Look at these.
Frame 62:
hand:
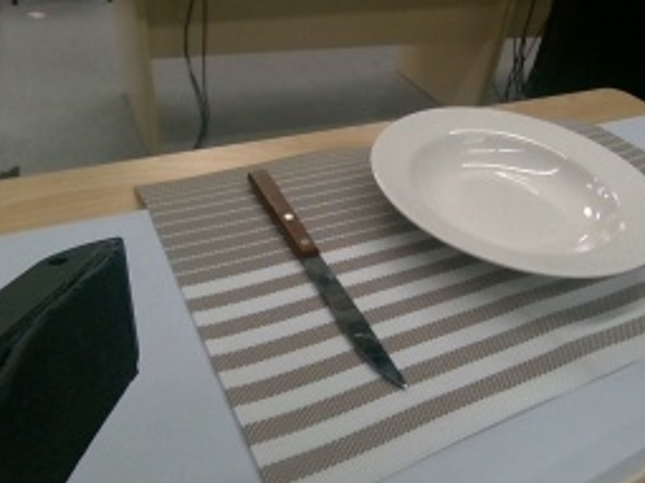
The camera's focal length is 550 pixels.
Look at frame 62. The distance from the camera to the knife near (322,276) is 340 mm.
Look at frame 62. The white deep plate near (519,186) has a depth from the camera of 436 mm.
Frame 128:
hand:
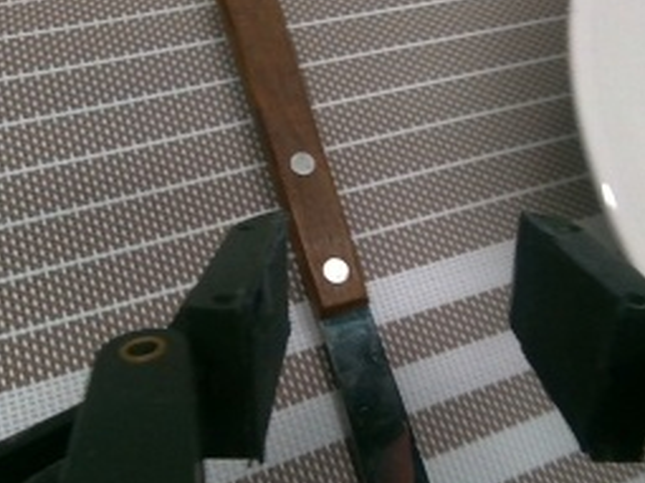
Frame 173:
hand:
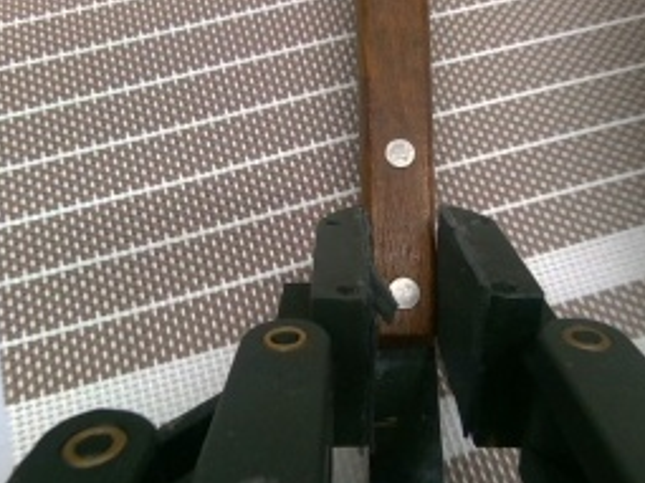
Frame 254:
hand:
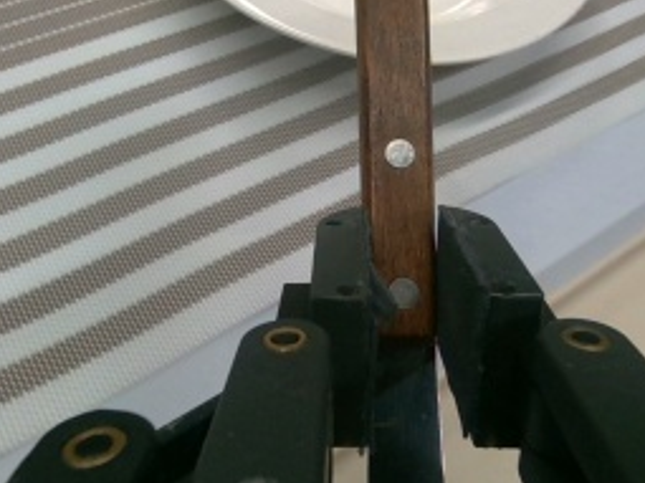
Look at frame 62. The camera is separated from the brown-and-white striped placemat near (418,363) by 297 mm.
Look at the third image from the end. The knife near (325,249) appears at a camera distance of 132 mm.
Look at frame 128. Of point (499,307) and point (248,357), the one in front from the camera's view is point (248,357).
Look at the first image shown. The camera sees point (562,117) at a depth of 611 mm.
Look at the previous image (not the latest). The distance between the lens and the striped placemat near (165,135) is 127 mm.
